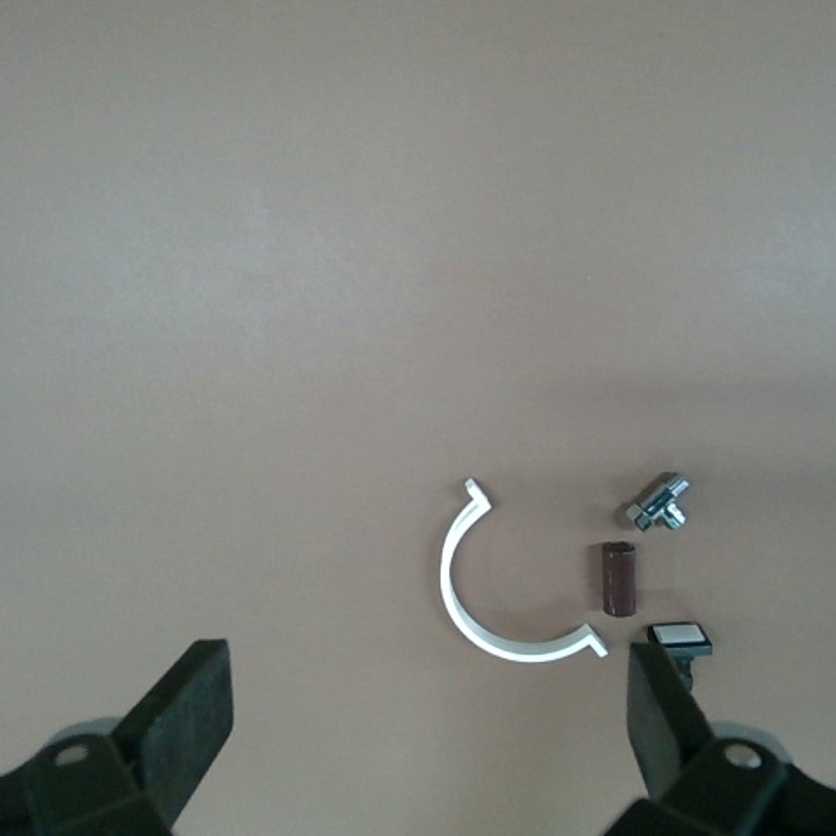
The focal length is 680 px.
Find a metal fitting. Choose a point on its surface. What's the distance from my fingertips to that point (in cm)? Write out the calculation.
Where the fingertips would meet: pixel (429, 680), depth ≈ 16.4 cm
Metal fitting: pixel (662, 505), depth ≈ 58.8 cm
Forward = object depth − fingertip depth = 58.8 − 16.4 = 42.4 cm
Right of the fingertips ≈ 17.6 cm
Down from the fingertips ≈ 0.8 cm
Straight-line distance = √(forward² + right² + down²) = √(42.4² + 17.6² + 0.8²) = 45.9 cm
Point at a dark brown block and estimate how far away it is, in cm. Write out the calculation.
Position in the image: (615, 579)
Edges: (618, 542), (618, 617)
Span in the image = 617 − 542 = 75 px
True span ≈ 6.7 cm
Distance = focal length × true span ÷ span in the image = 680 × 6.7 ÷ 75 = 60.7 cm
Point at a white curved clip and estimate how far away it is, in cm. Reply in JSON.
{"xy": [467, 624], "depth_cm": 60.4}
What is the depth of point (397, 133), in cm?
55.7
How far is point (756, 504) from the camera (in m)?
0.609
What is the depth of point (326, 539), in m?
0.608
